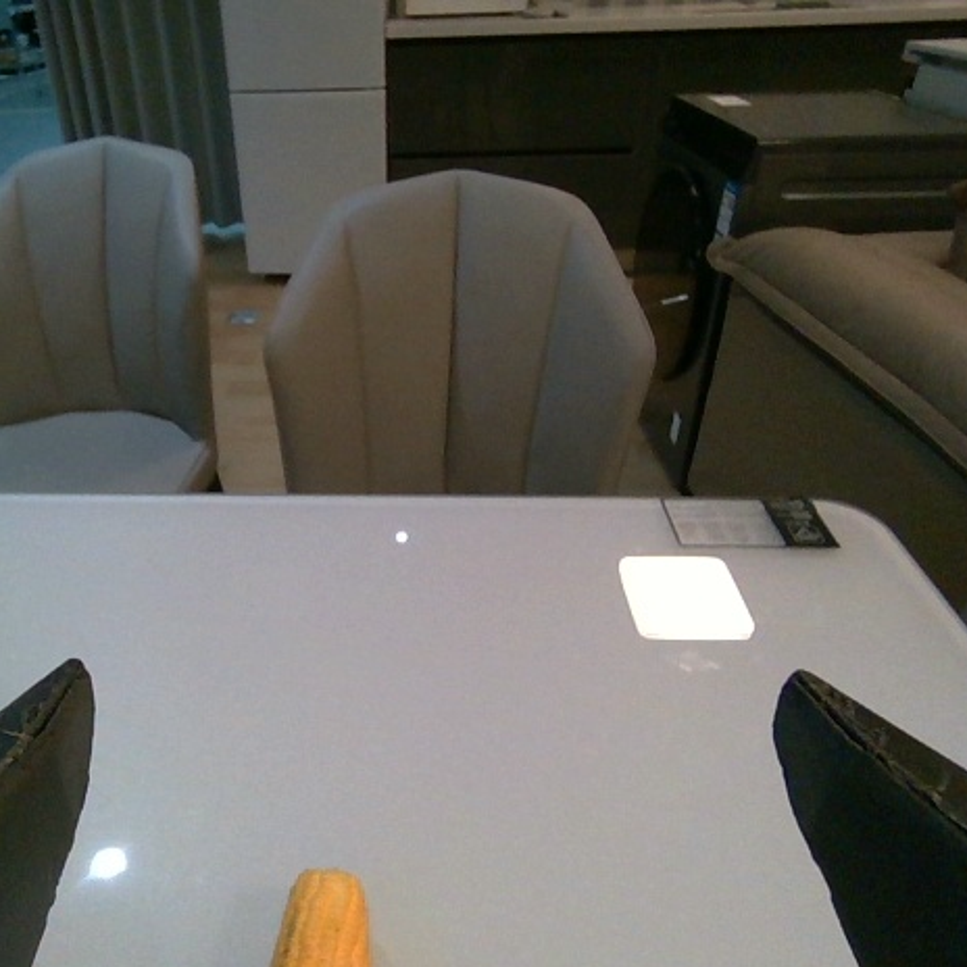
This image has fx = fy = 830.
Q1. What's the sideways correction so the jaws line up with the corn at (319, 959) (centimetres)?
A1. Left: 2.8 cm

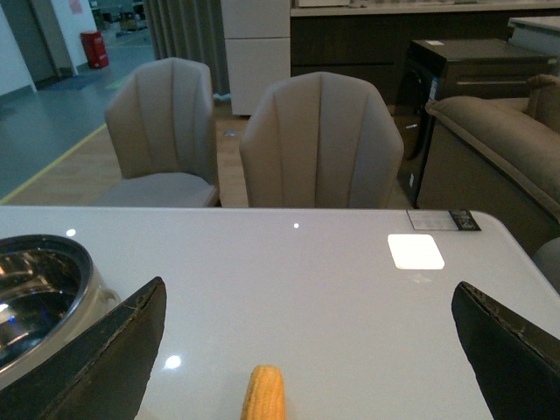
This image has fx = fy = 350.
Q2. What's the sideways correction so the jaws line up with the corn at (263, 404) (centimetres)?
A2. Left: 2.6 cm

